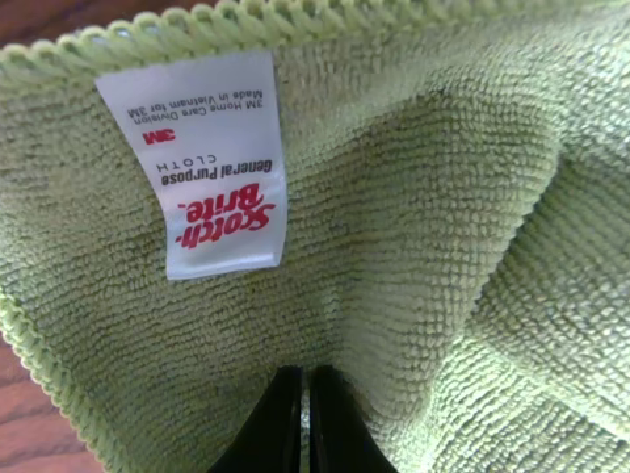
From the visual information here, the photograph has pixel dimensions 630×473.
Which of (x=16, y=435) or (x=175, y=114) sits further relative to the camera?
(x=16, y=435)

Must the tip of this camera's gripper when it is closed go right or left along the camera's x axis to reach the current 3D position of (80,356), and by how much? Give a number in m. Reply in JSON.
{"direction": "left", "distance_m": 0.050}

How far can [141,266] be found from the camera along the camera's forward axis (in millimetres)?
91

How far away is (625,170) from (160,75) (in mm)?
93

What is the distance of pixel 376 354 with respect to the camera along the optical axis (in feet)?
0.310

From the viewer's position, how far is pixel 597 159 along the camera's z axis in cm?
8.7

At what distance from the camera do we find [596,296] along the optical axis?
89mm

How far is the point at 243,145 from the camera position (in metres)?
0.085

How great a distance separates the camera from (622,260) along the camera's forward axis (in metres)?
0.087

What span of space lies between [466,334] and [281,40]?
73 mm

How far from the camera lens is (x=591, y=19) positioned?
3.02 inches

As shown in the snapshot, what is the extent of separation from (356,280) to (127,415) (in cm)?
6.4

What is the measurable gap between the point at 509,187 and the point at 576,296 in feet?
0.091

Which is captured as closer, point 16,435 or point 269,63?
point 269,63

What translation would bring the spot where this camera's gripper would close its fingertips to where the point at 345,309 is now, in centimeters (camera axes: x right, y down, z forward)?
(1.0, -1.7, 0.2)

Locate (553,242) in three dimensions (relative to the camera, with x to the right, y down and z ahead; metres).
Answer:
(0.050, 0.001, 0.091)

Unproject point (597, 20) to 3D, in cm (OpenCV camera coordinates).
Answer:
(5.1, -3.9, 7.7)

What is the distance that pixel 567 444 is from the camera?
4.04 inches

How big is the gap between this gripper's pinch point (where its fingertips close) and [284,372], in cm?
1.0

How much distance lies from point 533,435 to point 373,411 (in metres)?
0.040

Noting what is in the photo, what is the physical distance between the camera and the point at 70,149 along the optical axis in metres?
0.081

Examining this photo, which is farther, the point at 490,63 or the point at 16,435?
the point at 16,435

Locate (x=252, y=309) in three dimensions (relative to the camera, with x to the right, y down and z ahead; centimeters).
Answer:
(-1.4, 1.7, 9.7)

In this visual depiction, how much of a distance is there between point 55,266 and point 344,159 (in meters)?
0.066
